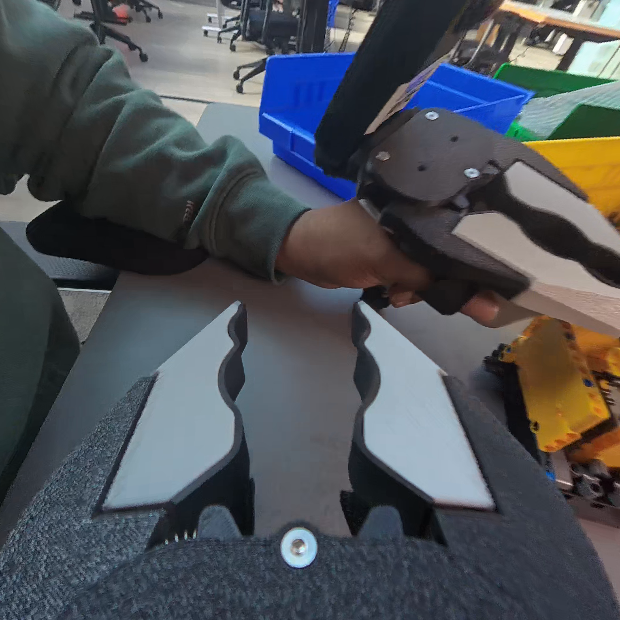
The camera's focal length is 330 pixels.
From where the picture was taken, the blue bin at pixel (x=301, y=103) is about 46 centimeters away.
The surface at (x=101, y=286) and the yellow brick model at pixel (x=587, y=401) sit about 37 centimeters from each other.
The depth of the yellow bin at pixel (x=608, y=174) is 39 centimeters.
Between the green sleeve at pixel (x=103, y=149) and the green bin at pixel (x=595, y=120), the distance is 60 centimeters.
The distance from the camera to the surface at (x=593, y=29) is 243 centimeters.
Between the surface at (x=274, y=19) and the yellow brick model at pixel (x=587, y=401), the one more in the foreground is the yellow brick model at pixel (x=587, y=401).
